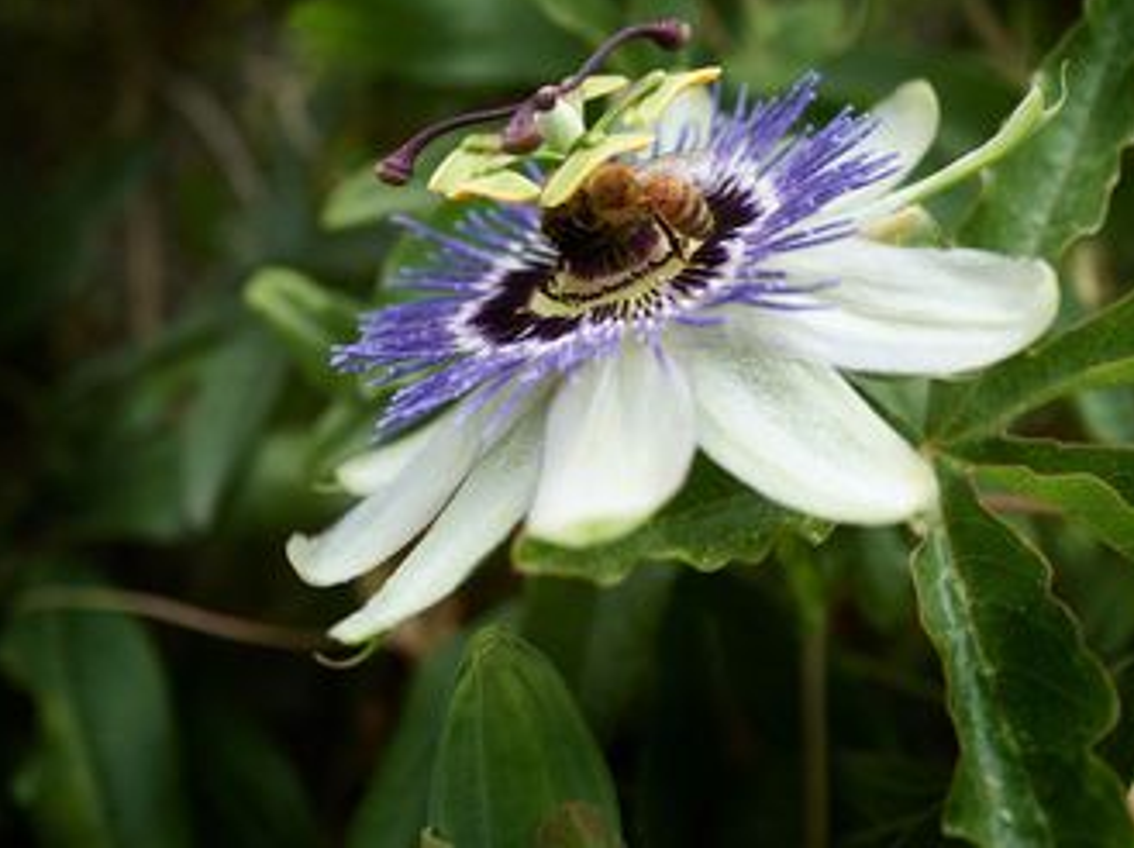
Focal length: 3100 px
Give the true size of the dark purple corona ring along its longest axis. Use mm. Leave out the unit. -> 48
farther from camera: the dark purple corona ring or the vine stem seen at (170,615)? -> vine stem
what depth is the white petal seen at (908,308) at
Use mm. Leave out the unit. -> 243
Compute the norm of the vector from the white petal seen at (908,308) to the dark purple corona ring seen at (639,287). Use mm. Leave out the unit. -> 26
